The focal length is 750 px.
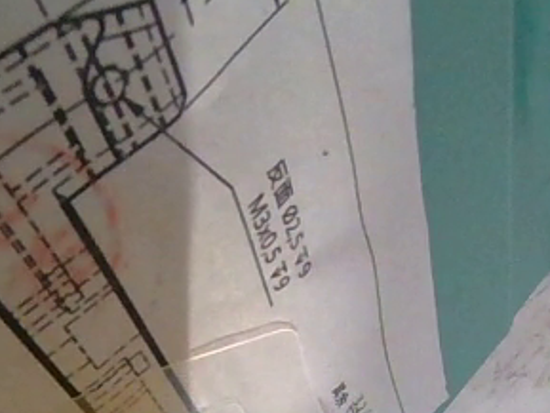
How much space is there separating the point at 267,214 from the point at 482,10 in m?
0.036

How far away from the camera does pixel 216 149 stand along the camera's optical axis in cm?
6.6

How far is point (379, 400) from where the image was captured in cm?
11.4

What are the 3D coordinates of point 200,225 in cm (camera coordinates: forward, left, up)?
(6.8, 0.7, -0.2)

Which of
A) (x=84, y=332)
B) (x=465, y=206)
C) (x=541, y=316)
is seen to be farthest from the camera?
(x=541, y=316)

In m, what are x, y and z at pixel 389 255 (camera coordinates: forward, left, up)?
(0.096, -0.014, -0.006)

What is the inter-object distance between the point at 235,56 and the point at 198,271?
0.020 metres

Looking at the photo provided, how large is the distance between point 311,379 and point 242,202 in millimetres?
34

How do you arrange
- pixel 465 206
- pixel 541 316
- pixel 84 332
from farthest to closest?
pixel 541 316, pixel 465 206, pixel 84 332

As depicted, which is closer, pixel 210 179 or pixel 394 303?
pixel 210 179

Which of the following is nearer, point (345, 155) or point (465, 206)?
point (345, 155)

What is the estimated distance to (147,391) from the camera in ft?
0.240

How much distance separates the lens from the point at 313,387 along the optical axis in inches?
3.81

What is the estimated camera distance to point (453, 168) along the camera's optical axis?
0.100 metres

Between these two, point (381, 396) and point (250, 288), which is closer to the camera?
point (250, 288)

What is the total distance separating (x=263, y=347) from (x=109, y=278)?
0.027m

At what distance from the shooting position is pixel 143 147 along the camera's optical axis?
0.060m

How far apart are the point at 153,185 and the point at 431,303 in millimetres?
62

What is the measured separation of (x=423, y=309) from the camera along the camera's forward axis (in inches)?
4.36

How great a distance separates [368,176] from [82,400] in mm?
39

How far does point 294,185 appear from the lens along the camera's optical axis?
7.5 centimetres

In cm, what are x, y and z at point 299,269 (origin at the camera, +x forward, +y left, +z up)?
(8.2, -0.3, -0.7)

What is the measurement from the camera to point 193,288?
7.0cm
